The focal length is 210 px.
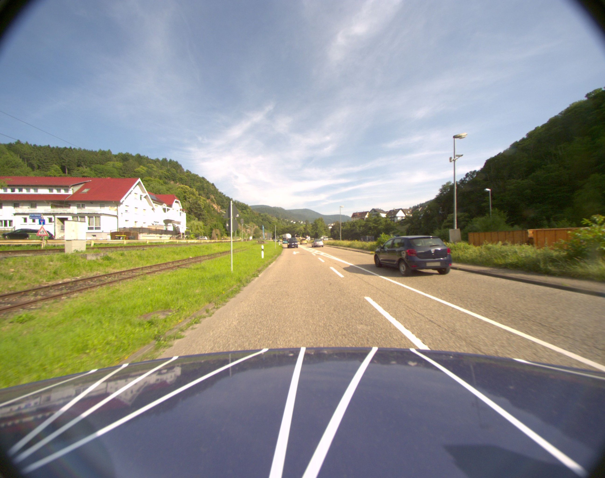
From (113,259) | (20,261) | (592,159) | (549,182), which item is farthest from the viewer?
(549,182)

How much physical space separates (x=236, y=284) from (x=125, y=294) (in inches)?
132

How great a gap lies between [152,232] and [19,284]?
3715 centimetres

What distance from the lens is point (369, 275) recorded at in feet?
29.5

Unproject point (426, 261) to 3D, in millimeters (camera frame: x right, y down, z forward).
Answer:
(3764, 620, 6523)

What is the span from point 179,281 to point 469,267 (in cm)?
990

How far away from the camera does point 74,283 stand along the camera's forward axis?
815cm

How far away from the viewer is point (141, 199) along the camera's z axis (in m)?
42.4

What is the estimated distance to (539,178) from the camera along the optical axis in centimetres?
6936

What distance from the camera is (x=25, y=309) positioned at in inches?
198

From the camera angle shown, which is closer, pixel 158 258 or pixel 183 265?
pixel 183 265

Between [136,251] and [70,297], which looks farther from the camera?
[136,251]

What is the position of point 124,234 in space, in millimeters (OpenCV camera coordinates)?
(-27498, -1062, 32574)

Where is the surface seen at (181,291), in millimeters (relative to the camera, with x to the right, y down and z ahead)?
(-3793, 1553, 6610)

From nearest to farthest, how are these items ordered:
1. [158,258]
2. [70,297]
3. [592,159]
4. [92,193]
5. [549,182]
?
[70,297], [158,258], [92,193], [592,159], [549,182]

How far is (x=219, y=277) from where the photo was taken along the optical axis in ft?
26.7

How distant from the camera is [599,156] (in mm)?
58039

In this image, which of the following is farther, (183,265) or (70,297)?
(183,265)

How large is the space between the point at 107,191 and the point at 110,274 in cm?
3769

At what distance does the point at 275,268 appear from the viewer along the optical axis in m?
12.5

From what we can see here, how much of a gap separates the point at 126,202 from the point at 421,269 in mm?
47090

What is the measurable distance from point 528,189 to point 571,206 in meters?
11.0

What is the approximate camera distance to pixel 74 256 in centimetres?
1050
